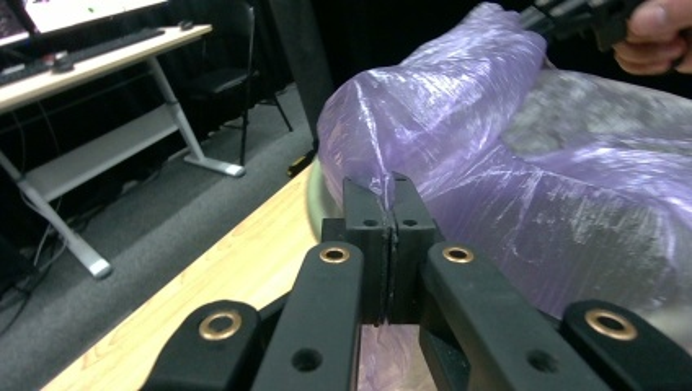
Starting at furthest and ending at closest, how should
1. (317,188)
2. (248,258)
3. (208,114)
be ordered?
(208,114)
(248,258)
(317,188)

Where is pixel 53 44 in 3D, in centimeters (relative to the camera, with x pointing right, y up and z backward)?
(-124.8, 64.4, -150.2)

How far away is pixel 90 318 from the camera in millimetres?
1291

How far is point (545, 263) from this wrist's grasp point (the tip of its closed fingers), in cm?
5.8

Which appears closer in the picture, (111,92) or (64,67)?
(64,67)

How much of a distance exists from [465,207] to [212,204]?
1.77 metres

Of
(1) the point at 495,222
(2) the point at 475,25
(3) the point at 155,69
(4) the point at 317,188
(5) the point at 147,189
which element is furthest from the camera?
(5) the point at 147,189

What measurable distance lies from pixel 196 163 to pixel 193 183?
189 mm

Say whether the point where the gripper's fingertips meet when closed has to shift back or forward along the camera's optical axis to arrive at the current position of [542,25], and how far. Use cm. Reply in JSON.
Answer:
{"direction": "forward", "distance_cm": 13.5}

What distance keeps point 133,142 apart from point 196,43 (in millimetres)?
684

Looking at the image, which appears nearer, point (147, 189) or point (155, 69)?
point (155, 69)

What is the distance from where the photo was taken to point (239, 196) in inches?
69.64

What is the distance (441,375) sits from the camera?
6.9cm

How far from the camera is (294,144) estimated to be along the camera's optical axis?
6.936 feet

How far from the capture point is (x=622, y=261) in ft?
0.33

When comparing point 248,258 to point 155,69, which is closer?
point 248,258

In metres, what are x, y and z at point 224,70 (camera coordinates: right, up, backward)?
(-0.702, 0.726, -2.059)

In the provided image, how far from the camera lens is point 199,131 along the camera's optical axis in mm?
2230

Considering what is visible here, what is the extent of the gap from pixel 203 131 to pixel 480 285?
2.42 meters

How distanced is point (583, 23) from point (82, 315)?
1671 mm

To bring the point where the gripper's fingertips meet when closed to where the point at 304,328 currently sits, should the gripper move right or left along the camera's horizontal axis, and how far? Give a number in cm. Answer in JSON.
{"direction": "left", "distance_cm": 1.7}

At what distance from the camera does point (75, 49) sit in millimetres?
1577

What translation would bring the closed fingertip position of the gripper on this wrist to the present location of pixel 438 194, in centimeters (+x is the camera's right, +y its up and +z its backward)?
(2.3, 0.7, -1.3)

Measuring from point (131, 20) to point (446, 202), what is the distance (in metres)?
2.16

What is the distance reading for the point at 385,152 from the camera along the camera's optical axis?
0.12m

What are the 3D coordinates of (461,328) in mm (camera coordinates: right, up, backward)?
(20, -23, -60)

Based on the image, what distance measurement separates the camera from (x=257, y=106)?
2707 mm
